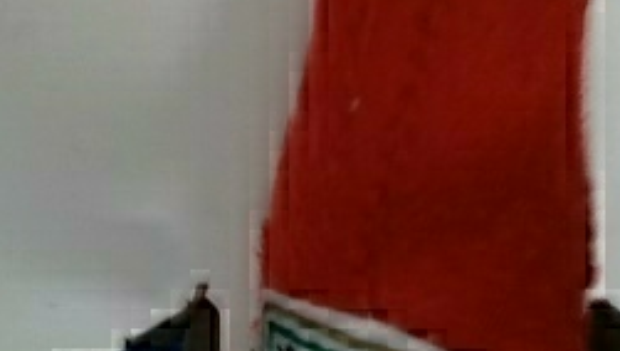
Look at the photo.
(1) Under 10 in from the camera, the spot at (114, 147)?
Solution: yes
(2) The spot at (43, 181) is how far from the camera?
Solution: 7 in
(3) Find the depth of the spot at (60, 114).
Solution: 7 in
